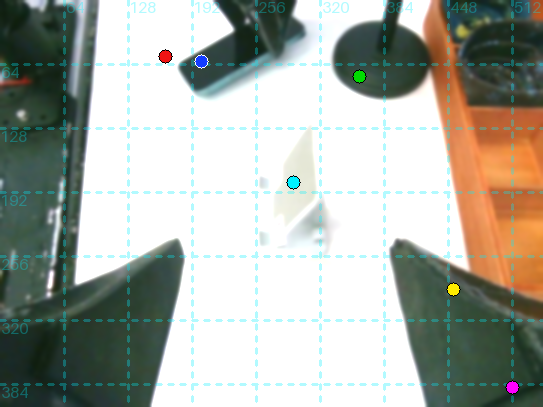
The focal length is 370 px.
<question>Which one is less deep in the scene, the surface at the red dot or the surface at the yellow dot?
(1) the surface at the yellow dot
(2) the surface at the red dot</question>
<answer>1</answer>
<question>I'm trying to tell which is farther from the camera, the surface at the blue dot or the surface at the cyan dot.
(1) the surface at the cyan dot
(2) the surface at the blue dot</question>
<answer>2</answer>
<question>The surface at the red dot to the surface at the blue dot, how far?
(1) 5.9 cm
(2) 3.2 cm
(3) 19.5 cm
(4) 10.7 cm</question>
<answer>1</answer>
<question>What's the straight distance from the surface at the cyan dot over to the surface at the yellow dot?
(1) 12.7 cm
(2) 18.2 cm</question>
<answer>2</answer>
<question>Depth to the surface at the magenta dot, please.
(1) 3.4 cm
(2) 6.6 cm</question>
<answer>2</answer>
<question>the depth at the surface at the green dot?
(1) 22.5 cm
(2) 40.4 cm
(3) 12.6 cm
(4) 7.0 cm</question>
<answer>2</answer>
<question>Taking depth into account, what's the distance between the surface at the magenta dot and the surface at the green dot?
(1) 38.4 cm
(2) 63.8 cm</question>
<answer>1</answer>
